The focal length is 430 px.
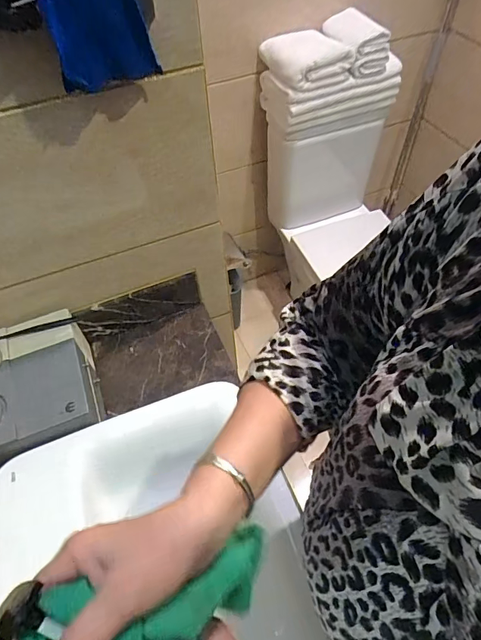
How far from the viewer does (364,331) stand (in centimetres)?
35.1

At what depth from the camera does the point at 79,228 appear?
0.791m

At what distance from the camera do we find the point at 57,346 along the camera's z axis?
0.827m

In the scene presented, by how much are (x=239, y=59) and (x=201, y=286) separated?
0.766 m

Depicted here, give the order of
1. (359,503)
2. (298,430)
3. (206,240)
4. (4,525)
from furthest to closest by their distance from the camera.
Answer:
(206,240), (4,525), (298,430), (359,503)

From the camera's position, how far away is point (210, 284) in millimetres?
1039

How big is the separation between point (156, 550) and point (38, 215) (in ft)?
2.095

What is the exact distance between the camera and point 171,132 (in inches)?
28.92

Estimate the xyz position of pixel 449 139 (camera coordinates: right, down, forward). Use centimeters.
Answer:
(80.6, -69.7, 166.8)

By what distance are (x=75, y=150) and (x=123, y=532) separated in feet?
1.968

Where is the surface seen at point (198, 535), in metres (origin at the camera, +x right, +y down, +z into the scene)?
(-0.029, 0.146, 0.293)

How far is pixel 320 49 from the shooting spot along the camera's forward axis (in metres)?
1.153

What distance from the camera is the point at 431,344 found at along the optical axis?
247mm

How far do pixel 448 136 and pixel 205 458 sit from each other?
1766 millimetres

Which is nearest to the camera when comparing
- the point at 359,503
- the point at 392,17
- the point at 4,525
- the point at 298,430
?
the point at 359,503

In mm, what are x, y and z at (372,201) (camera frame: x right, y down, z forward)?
(559, -503, 1835)

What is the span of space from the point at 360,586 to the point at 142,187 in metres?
0.703

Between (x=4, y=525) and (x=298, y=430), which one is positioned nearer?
(x=298, y=430)

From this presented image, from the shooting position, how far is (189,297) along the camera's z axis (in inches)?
39.68

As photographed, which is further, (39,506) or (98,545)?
(39,506)

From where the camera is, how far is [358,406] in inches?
11.56

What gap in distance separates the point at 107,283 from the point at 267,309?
3.737 feet

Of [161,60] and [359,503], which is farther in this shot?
[161,60]
